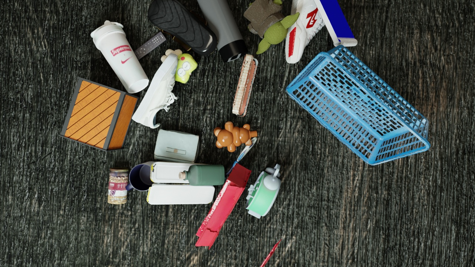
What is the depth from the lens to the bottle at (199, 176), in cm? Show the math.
Edge pixels: (178, 174), (224, 174)
Physical span across the view ~ 13.4 cm
Apparent span = 224 - 178 = 46 px
Focal length ~ 340 px
Depth = focal length * physical span / apparent span = 340 * 13.4 / 46 = 99.0 cm
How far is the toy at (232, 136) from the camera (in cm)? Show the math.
Edge pixels: (213, 133), (257, 133)
Physical span across the view ~ 13.4 cm
Apparent span = 257 - 213 = 44 px
Depth = focal length * physical span / apparent span = 340 * 13.4 / 44 = 103.5 cm
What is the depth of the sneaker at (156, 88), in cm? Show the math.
Edge pixels: (176, 55), (140, 123)
Physical span across the view ~ 23.2 cm
Apparent span = sqrt((176 - 140)**2 + (123 - 55)**2) = 77 px
Depth = focal length * physical span / apparent span = 340 * 23.2 / 77 = 102.4 cm
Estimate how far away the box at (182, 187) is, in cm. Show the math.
Edge pixels: (148, 188), (214, 188)
Physical span across the view ~ 19.5 cm
Apparent span = 214 - 148 = 66 px
Depth = focal length * physical span / apparent span = 340 * 19.5 / 66 = 100.5 cm
